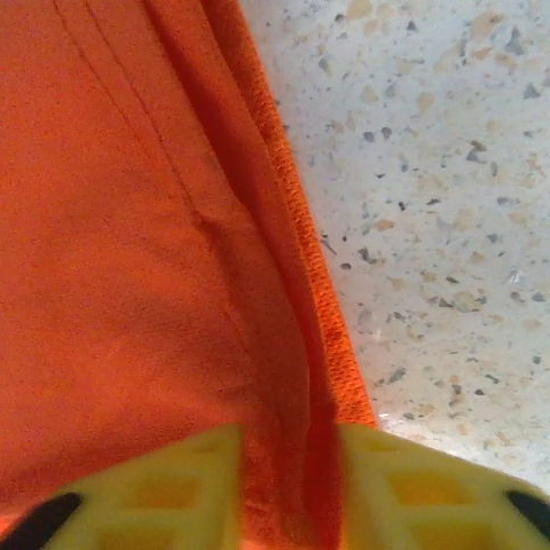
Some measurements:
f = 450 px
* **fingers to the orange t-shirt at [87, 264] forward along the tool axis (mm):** 30
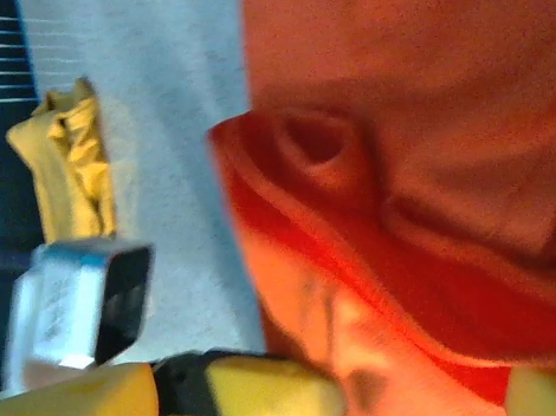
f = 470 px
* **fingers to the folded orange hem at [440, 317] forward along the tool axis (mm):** 23
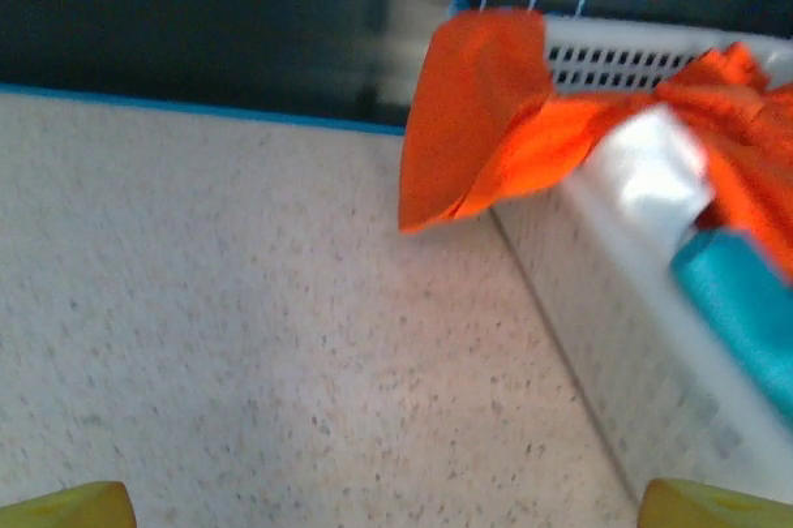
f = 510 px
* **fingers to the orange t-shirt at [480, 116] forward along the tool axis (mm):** 194
